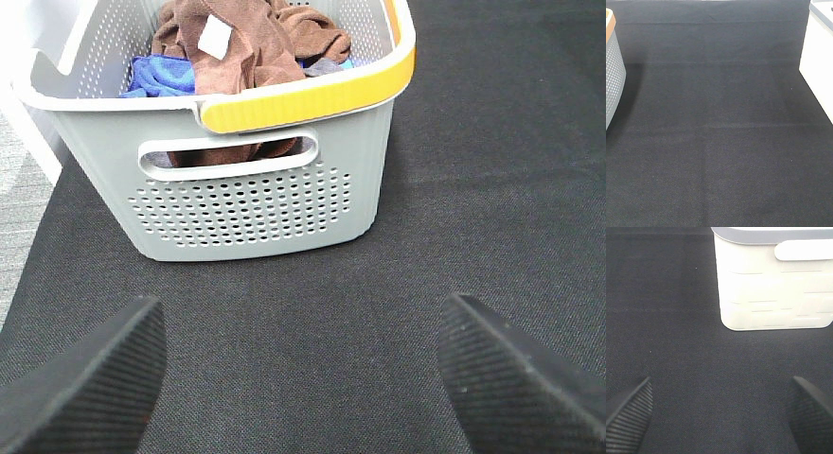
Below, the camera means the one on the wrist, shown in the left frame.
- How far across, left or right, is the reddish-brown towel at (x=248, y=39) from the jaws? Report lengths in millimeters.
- The sideways correction needed to align the end effector with the reddish-brown towel at (x=248, y=39) is 47 mm left.
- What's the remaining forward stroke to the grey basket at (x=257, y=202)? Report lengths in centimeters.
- The grey basket at (x=257, y=202) lies ahead of the gripper tips, along the gripper axis, by 23.8 cm.
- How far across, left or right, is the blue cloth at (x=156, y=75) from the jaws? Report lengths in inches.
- Lining my fingers up with the blue cloth at (x=156, y=75) takes a sideways move of 5.6 in left.
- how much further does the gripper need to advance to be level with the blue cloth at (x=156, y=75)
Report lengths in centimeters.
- To be level with the blue cloth at (x=156, y=75), the gripper must still advance 40.2 cm.
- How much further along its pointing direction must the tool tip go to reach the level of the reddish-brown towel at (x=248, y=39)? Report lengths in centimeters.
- Looking down the gripper's axis, the fingertips are behind the reddish-brown towel at (x=248, y=39) by 40.0 cm.
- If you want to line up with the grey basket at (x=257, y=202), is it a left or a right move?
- Relative to my fingers, the grey basket at (x=257, y=202) is on my left.
